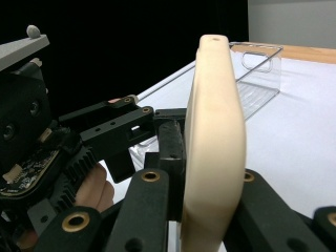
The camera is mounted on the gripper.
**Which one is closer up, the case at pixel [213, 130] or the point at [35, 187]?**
The case at pixel [213, 130]

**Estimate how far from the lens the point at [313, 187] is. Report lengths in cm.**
Around 23.3 cm

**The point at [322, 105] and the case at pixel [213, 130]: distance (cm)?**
Around 33.4 cm

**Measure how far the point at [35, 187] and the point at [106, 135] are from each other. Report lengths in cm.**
Around 4.8 cm

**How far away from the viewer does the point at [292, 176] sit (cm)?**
Around 24.8 cm

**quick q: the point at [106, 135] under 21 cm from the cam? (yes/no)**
Yes

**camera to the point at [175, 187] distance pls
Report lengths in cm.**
Around 8.0 cm

